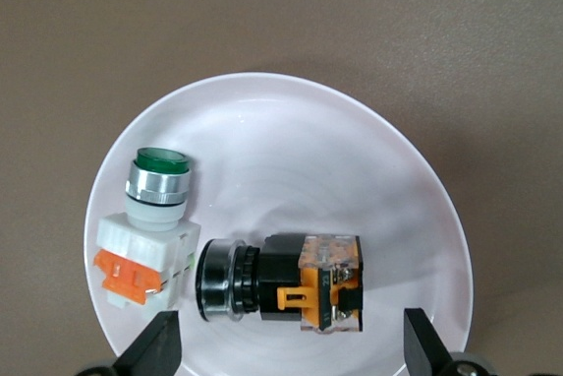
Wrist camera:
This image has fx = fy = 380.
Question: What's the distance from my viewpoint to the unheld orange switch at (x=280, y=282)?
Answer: That's 151 millimeters.

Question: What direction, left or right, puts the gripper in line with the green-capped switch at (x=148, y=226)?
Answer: That's left.

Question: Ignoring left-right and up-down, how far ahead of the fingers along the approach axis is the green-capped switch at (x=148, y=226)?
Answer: 14 millimeters from the fingertips.

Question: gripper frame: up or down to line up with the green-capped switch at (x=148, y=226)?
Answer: Move the gripper up.

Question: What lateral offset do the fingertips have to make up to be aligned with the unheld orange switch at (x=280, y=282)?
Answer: 4 millimeters left or so.

